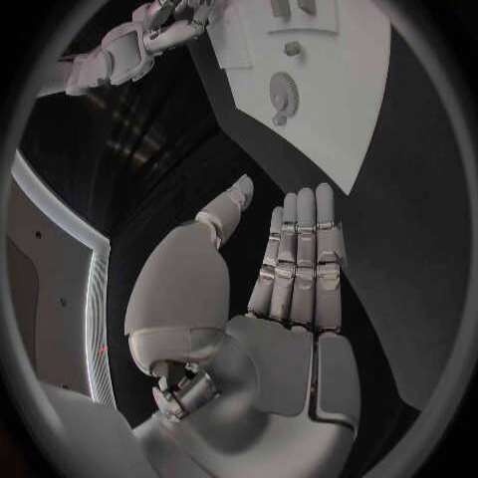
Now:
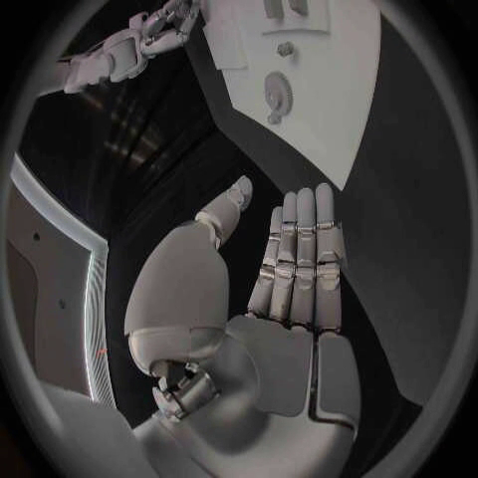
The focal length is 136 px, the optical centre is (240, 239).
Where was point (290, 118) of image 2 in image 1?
[295, 119]
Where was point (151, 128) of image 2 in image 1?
[154, 128]
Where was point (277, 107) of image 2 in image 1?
[282, 107]
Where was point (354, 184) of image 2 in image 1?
[360, 187]
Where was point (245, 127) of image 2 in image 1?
[248, 128]
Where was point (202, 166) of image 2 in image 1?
[204, 166]
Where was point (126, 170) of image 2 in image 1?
[128, 169]
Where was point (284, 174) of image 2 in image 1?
[287, 175]
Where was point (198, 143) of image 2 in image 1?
[200, 143]
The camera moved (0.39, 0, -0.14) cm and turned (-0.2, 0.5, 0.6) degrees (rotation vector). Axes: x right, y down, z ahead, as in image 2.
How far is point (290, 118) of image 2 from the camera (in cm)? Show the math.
Match in image 1: (295, 119)
Lens distortion: too large to triangulate
Estimated depth ≈ 18.3 cm
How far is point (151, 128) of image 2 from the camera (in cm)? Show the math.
Match in image 1: (154, 128)
Lens distortion: too large to triangulate
Estimated depth ≈ 91.9 cm
